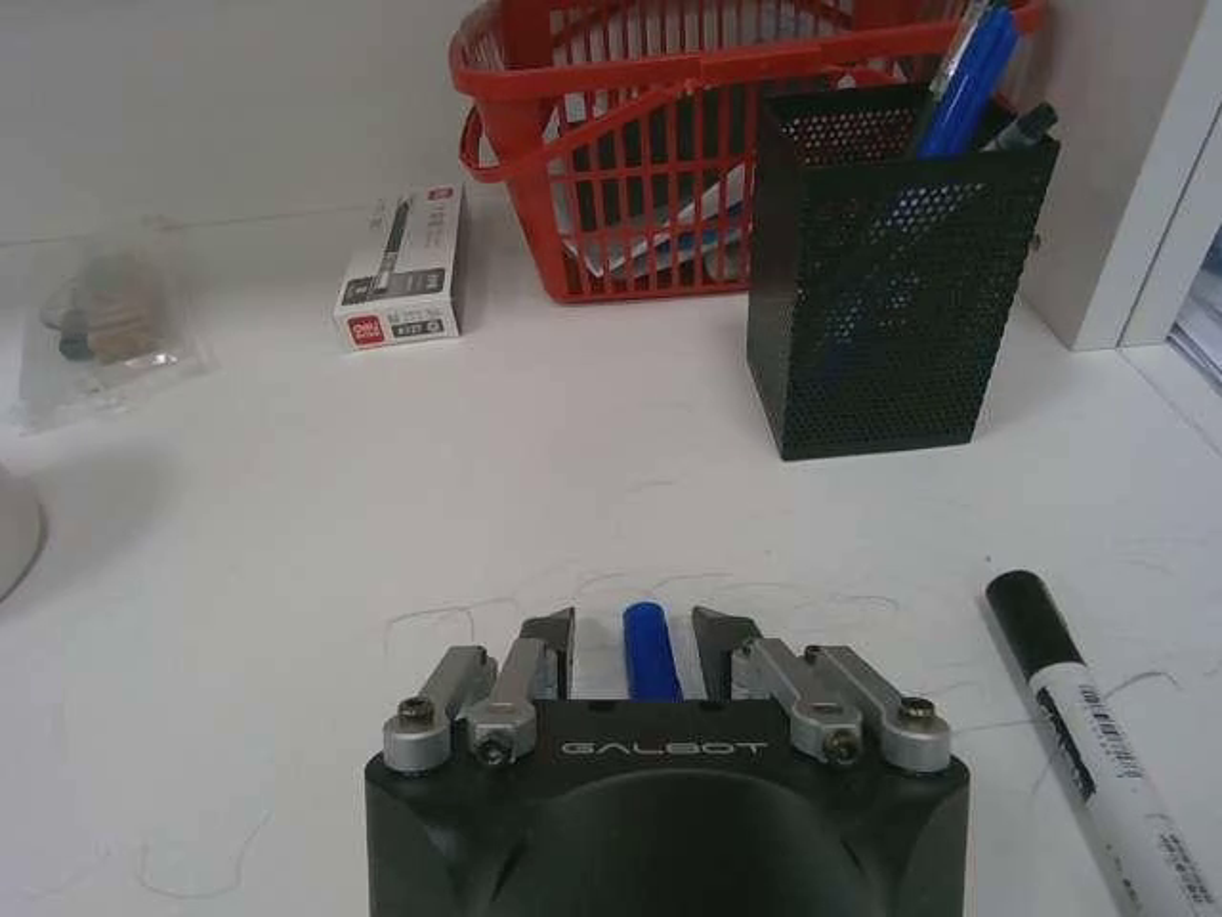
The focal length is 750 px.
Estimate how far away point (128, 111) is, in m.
0.464
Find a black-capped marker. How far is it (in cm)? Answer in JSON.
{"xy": [1089, 734], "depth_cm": 18.1}
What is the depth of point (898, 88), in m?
0.260
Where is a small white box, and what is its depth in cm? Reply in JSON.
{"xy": [403, 268], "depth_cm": 38.1}
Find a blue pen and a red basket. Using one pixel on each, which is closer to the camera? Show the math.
Blue pen: pixel (650, 648), depth ≈ 20.9 cm
Red basket: pixel (631, 172), depth ≈ 32.0 cm
Compare the depths: 20.9 < 32.0
Closer: blue pen
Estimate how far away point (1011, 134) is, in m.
0.206
